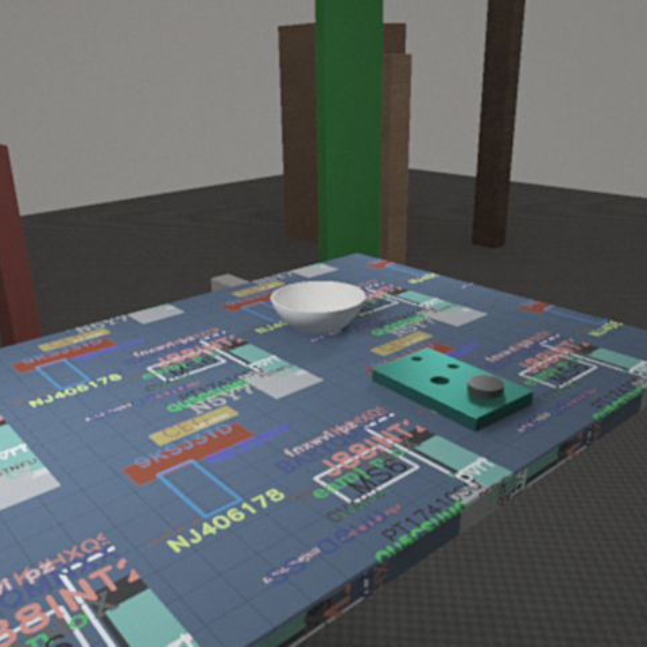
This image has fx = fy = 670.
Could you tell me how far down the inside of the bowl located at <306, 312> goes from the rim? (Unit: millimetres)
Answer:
40
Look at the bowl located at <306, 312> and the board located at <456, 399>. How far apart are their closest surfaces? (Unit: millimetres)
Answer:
128
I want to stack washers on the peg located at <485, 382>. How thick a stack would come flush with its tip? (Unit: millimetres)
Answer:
10
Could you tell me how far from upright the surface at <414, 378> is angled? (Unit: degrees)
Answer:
90
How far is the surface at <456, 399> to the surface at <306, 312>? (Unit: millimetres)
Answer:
271
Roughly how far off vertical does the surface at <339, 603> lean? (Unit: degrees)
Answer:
0
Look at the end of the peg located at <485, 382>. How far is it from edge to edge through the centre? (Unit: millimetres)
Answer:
40
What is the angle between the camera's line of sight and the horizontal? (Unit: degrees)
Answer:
21
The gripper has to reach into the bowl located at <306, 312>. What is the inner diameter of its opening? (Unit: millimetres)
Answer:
135
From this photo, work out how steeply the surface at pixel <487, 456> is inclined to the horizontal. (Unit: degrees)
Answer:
0
